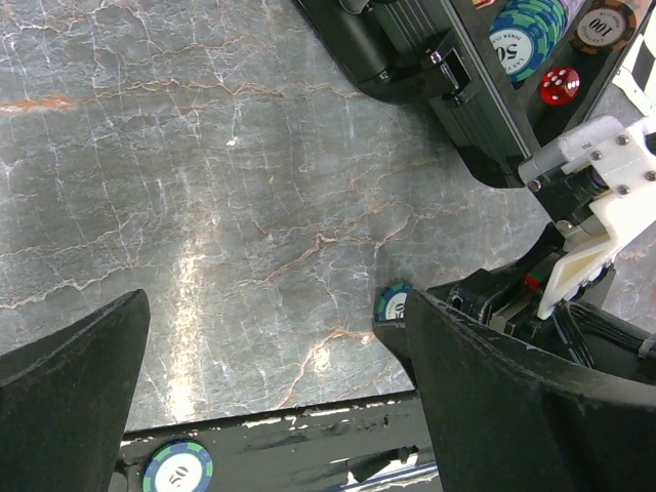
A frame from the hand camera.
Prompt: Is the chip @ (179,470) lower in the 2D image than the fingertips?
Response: yes

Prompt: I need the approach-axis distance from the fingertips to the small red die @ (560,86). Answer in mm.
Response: approximately 183 mm

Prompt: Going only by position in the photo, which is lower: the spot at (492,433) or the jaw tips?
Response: the spot at (492,433)

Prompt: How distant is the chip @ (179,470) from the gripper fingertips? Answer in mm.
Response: approximately 157 mm

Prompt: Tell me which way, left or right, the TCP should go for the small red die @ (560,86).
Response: right

